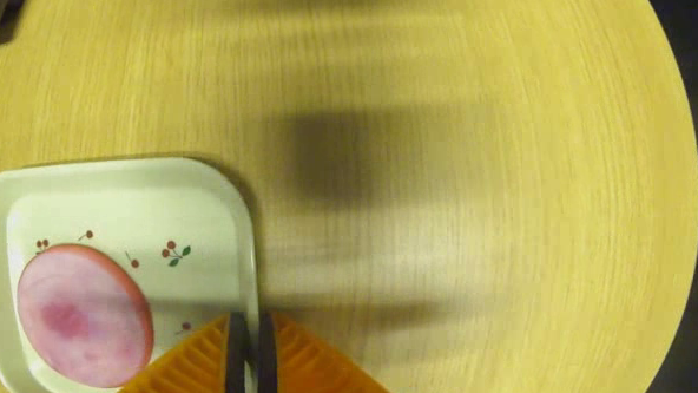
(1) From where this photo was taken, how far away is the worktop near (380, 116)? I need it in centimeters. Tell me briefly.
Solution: The worktop near (380, 116) sits about 16 centimeters away.
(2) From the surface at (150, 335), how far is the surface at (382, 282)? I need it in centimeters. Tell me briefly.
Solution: It's about 10 centimeters.
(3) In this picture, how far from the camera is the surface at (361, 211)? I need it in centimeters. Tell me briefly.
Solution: Its depth is about 16 centimeters.
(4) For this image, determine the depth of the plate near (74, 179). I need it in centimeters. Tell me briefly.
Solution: 14 centimeters.
